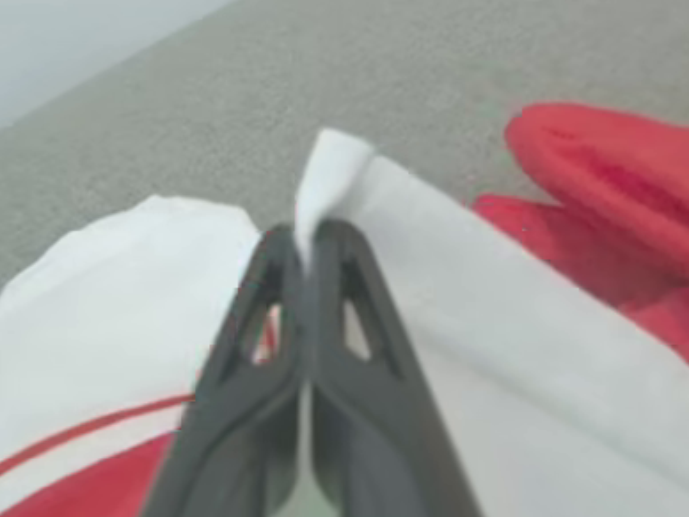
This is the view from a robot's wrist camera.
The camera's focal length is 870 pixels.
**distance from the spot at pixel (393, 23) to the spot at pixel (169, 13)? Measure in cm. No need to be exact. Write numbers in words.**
Nineteen centimetres.

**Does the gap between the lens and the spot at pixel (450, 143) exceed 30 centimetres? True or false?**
True.

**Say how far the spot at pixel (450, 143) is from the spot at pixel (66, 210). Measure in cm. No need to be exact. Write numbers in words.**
Sixteen centimetres.

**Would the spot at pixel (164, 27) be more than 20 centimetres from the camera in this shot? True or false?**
True.

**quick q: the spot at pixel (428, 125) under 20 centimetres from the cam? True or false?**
False.

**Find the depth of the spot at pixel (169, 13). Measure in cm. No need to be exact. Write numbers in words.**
Fifty-seven centimetres.

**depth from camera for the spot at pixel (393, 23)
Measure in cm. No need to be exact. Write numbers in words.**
Forty-six centimetres.

